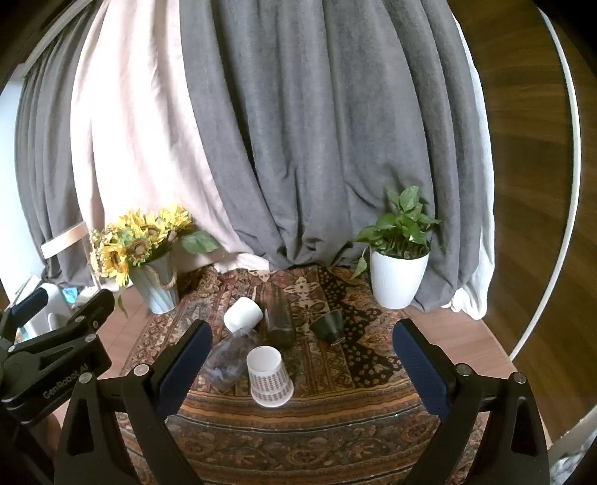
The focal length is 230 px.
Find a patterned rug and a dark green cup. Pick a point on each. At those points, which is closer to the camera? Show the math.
Patterned rug: pixel (355, 421), depth ≈ 28.5 cm
Dark green cup: pixel (328, 327), depth ≈ 42.5 cm
Depths: 28.5 < 42.5
Closer: patterned rug
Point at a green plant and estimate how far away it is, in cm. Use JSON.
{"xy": [399, 228], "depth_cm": 41.4}
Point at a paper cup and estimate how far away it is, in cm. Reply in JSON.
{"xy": [272, 388], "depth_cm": 30.3}
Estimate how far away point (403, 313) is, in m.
0.502
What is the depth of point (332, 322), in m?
0.428
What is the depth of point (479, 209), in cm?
37.0
